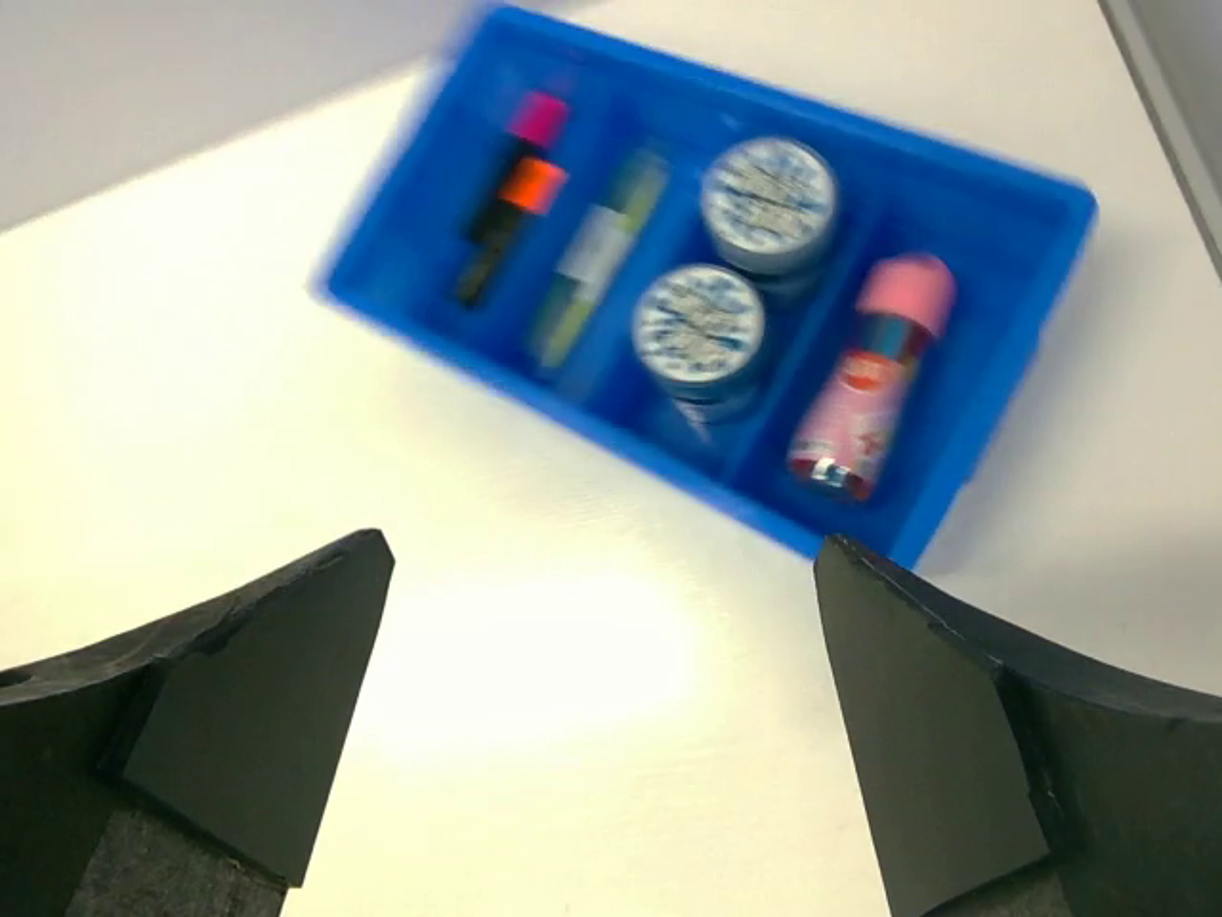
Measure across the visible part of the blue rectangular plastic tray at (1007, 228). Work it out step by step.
Actual size ≈ 19.2 cm
Edges: (613, 449), (789, 95)
Size in the image = √((789 - 613)² + (449 - 95)²) = 395 px
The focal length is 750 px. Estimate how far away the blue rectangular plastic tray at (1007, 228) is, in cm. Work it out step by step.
Distance = focal length · actual size / size in the image = 750 · 19.2 / 395 = 36.5 cm
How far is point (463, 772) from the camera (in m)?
0.424
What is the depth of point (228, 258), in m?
0.551
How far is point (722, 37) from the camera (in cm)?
47.9
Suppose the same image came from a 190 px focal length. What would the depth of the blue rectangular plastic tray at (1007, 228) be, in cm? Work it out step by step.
Distance = focal length · actual size / size in the image = 190 · 19.2 / 395 = 9.2 cm
